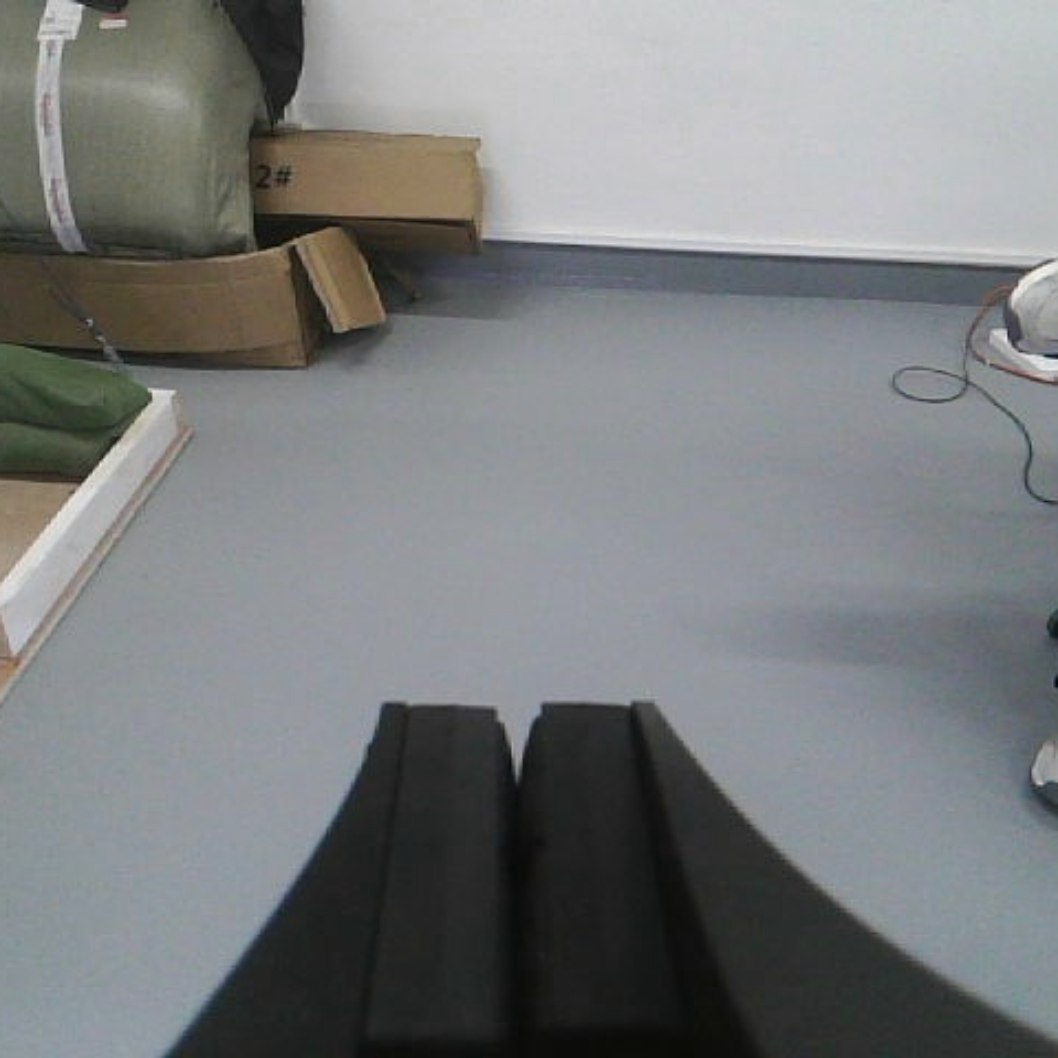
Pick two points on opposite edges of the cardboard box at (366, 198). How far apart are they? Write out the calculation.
Actual span ≈ 24.8 cm
Opposite edges: (364, 244), (369, 132)
Span in the image = sqrt((369 - 364)^2 + (244 - 132)^2) = 112 px
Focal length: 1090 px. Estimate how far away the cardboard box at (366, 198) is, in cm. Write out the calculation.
Depth = focal length * actual span / span in the image = 1090 * 24.8 / 112 = 241.4 cm
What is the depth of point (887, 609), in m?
1.661
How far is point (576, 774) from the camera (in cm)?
11.8
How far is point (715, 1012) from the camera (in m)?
0.082
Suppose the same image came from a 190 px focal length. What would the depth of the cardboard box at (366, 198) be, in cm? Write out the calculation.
Depth = focal length * actual span / span in the image = 190 * 24.8 / 112 = 42.1 cm
